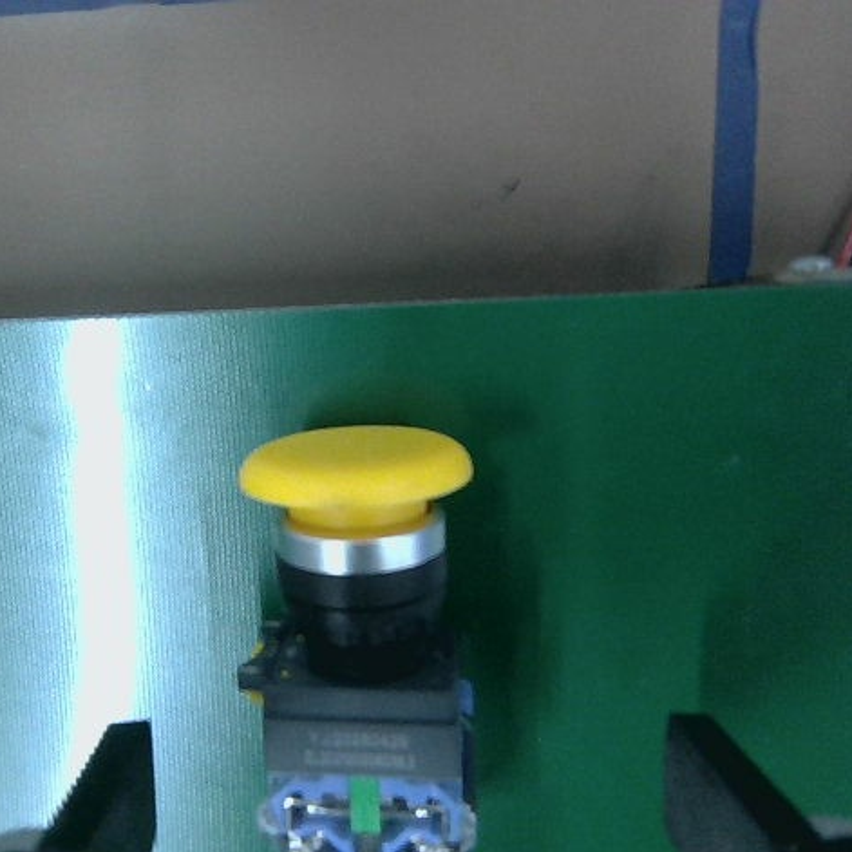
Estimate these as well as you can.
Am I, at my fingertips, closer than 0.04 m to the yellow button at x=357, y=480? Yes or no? no
